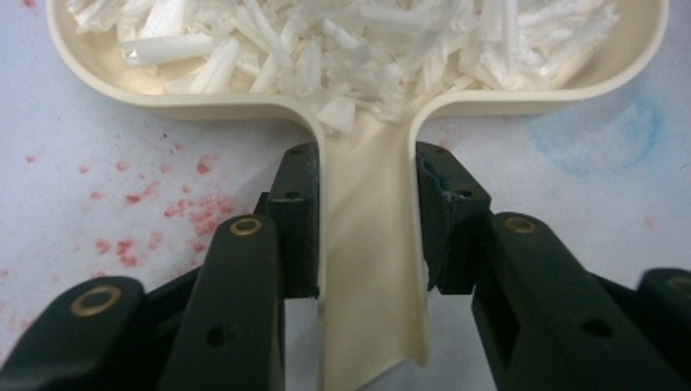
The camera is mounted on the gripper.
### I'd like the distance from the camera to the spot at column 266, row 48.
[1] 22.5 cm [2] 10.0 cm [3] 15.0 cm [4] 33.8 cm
2

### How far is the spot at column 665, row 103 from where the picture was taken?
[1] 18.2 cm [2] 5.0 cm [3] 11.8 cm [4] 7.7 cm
3

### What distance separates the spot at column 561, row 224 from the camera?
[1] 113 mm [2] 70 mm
1

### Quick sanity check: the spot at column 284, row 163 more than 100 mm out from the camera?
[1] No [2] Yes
1

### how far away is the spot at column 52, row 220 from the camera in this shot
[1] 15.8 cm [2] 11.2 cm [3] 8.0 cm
2

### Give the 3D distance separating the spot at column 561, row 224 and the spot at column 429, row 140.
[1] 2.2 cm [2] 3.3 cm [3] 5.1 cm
3

